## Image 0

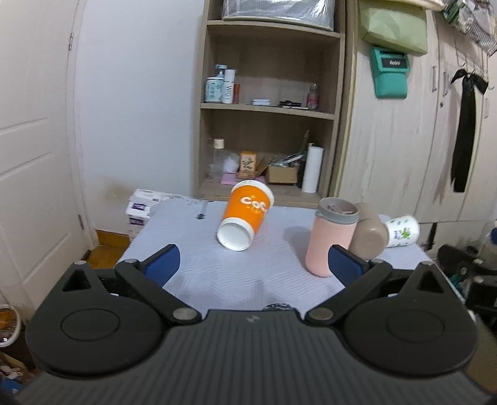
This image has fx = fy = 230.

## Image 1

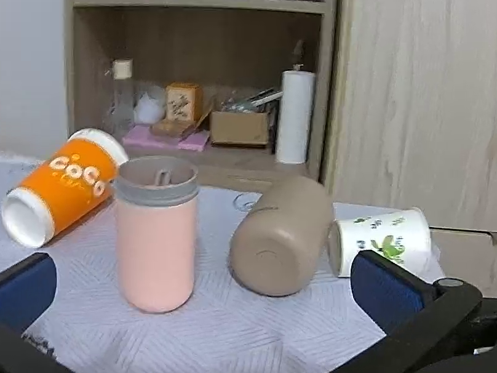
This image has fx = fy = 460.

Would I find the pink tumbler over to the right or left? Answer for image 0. right
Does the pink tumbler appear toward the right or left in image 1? left
